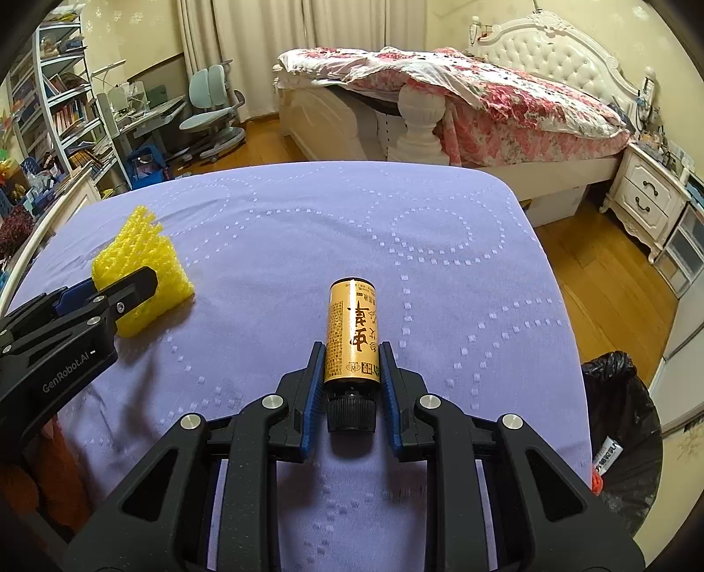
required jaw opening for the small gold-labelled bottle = 21 millimetres
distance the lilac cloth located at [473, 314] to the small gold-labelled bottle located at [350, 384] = 78 millimetres
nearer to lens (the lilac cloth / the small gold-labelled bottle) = The small gold-labelled bottle
